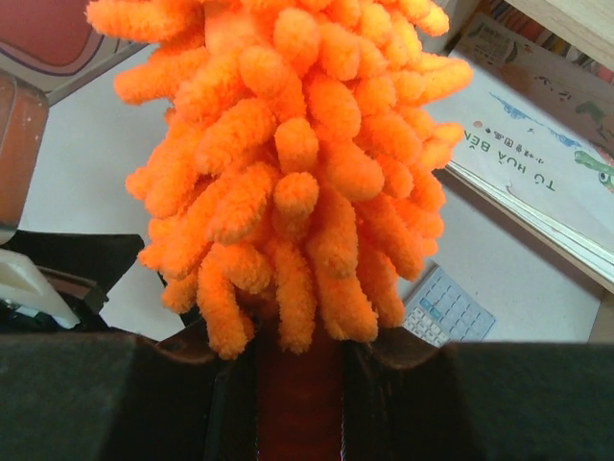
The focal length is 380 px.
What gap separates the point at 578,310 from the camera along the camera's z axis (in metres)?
0.423

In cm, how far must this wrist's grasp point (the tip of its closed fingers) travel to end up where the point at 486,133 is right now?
24.0

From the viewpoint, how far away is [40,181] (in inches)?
14.10

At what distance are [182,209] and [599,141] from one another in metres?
0.383

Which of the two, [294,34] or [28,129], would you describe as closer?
[294,34]

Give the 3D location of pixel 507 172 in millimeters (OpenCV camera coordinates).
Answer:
(158, -49, 296)

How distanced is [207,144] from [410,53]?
0.183ft

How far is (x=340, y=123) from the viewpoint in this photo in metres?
0.075

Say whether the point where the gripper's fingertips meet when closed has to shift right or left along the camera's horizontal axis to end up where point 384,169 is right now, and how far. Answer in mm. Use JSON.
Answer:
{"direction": "right", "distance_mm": 19}

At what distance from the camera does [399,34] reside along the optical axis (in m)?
0.091

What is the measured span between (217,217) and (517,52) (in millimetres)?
398

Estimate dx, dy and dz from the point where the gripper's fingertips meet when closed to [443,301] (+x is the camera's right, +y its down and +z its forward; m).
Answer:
(0.138, 0.049, 0.227)

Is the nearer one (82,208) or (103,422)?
(103,422)

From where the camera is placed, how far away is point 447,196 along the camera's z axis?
450 millimetres

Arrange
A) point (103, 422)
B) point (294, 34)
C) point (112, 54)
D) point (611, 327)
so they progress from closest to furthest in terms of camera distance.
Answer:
point (103, 422), point (294, 34), point (611, 327), point (112, 54)

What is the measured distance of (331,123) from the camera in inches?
2.97

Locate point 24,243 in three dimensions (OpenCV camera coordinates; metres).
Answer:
(-0.134, 0.004, 0.179)

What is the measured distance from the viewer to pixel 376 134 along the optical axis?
0.081 metres

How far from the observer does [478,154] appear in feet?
0.975

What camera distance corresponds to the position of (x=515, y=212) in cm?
29.7

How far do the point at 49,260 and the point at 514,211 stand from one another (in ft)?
1.033

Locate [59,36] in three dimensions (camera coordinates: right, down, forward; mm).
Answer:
(-276, -221, 421)

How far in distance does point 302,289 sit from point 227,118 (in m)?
0.038

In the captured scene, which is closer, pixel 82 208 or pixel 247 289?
pixel 247 289

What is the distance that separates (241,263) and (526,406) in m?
0.057

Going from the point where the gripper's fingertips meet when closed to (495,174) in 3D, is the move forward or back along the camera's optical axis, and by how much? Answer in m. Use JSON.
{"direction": "forward", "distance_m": 0.143}

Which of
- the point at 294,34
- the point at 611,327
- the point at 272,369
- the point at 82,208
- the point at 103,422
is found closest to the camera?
the point at 103,422
